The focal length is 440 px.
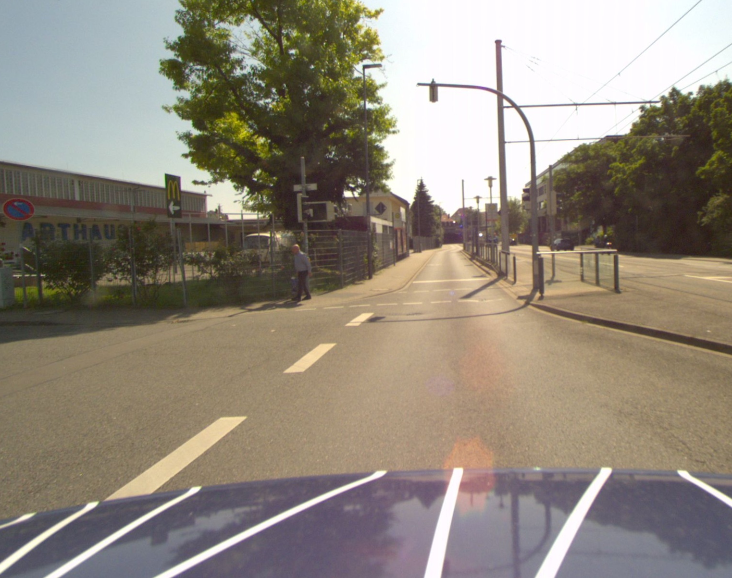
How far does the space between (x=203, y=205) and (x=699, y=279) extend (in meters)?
58.8

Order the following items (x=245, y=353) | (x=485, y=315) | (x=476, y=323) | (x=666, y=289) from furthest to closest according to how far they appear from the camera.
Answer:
1. (x=666, y=289)
2. (x=485, y=315)
3. (x=476, y=323)
4. (x=245, y=353)

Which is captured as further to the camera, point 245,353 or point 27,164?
point 27,164

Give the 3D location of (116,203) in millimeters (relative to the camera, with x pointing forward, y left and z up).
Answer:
(47067, 22658, 8372)

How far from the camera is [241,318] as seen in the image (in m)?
12.2

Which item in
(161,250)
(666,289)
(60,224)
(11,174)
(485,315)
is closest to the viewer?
(485,315)

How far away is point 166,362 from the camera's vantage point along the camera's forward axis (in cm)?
772

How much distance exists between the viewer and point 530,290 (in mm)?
13016

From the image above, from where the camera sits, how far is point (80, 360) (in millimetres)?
8377

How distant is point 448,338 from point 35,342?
27.5 feet

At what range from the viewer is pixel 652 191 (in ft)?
108

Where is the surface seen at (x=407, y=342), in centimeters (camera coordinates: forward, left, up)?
(754, -79, -90)

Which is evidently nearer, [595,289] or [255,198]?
[595,289]

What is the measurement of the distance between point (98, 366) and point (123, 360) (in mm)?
395

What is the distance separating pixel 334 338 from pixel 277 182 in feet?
48.6

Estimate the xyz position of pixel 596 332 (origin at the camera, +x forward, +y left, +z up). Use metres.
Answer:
(7.04, -4.03, -0.79)

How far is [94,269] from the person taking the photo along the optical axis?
45.3 ft

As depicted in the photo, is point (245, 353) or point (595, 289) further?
point (595, 289)

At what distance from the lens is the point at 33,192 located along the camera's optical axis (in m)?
39.2

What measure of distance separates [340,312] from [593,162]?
42.4m

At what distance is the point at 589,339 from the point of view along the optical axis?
6.64m

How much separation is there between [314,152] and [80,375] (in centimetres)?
1282

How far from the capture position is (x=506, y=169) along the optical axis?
18.0 metres
